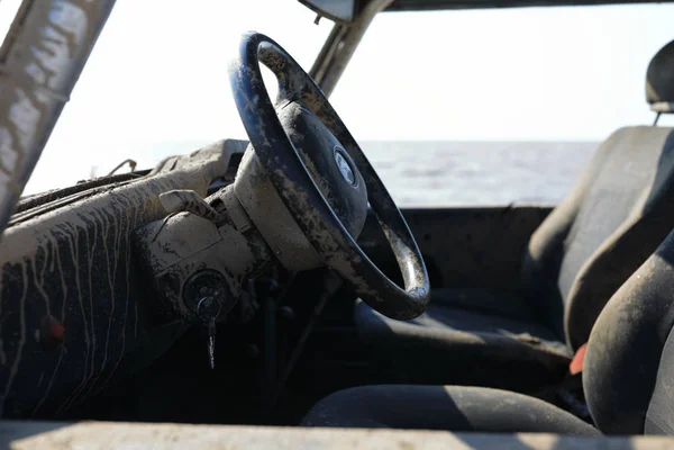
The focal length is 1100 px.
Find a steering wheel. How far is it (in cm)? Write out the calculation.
Pixel: (324, 178)
Endpoints: (240, 43), (411, 317)
Apparent size = √((411 − 240)² + (317 − 43)²) = 323 px
Actual size ≈ 37.9 cm
Distance = focal length × actual size / apparent size = 1100 × 37.9 / 323 = 129.1 cm
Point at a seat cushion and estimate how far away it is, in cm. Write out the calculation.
Pixel: (444, 410)
Endpoints: (316, 405), (599, 432)
Apparent size = √((599 − 316)² + (432 − 405)²) = 284 px
Actual size ≈ 35.9 cm
Distance = focal length × actual size / apparent size = 1100 × 35.9 / 284 = 139.0 cm
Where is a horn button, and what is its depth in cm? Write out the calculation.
Pixel: (327, 165)
Endpoints: (290, 102), (363, 225)
Apparent size = √((363 − 290)² + (225 − 102)²) = 143 px
Actual size ≈ 17.1 cm
Distance = focal length × actual size / apparent size = 1100 × 17.1 / 143 = 131.5 cm
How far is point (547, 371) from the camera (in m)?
1.733
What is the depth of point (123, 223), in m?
1.280
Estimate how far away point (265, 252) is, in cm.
130.9
